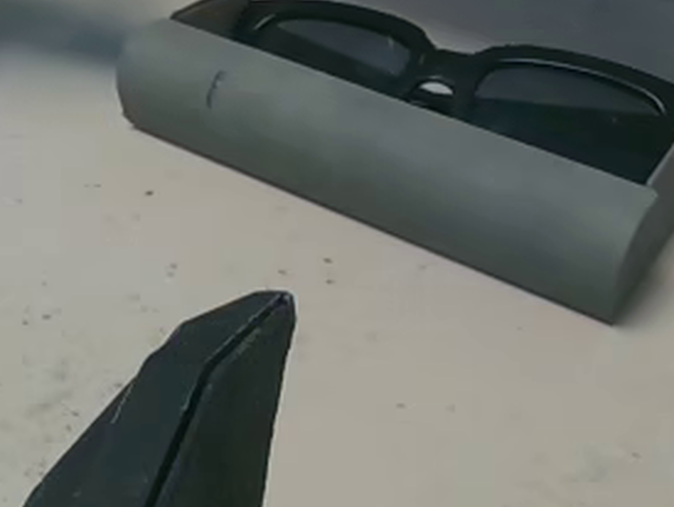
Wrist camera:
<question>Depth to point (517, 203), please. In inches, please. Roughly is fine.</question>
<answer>9</answer>
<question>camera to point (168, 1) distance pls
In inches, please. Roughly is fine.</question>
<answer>13</answer>
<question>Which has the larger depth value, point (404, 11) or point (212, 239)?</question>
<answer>point (404, 11)</answer>
